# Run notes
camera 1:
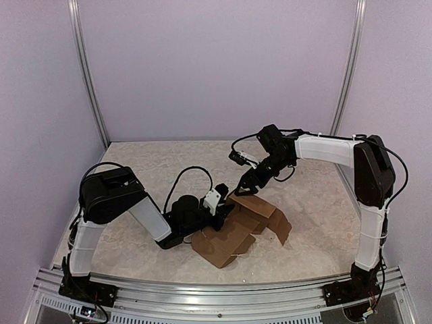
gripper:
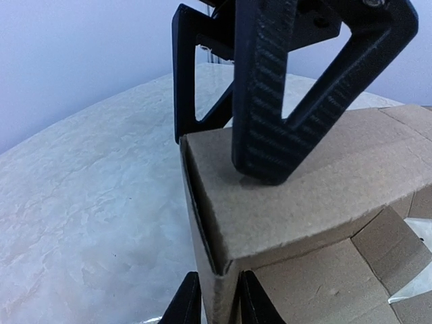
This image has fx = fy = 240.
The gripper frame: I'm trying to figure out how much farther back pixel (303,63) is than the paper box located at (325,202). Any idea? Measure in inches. 18.2 inches.
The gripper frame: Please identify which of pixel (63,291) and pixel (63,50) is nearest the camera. Pixel (63,291).
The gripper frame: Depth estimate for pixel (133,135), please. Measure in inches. 12.1 inches.
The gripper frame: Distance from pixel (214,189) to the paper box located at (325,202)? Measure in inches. 1.4 inches.
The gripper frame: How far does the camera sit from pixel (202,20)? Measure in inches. 4.5 inches.
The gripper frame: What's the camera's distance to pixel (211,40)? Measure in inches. 4.7 inches.
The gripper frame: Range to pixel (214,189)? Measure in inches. 2.9 inches.
